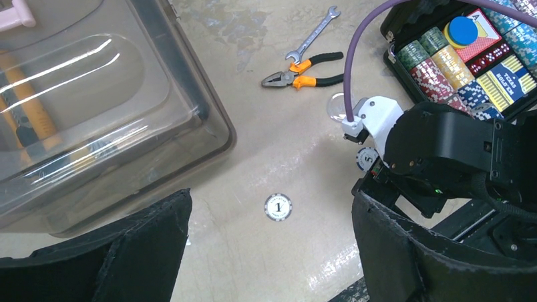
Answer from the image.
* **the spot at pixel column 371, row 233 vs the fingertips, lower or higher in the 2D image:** lower
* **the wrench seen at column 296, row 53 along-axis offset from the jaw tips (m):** 0.35
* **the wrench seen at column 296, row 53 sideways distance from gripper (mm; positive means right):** +23
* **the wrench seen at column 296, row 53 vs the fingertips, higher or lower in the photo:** higher
